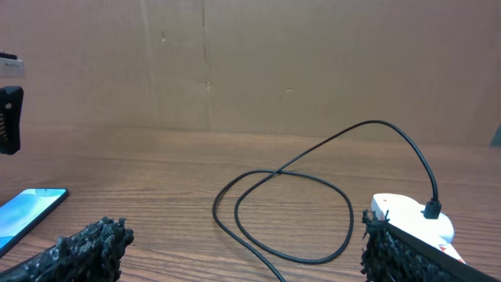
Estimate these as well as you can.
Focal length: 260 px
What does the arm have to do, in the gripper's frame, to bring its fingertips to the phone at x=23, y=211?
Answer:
0.329 meters to the left / 0.177 meters down / 0.217 meters forward
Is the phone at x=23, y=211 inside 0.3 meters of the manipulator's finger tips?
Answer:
No
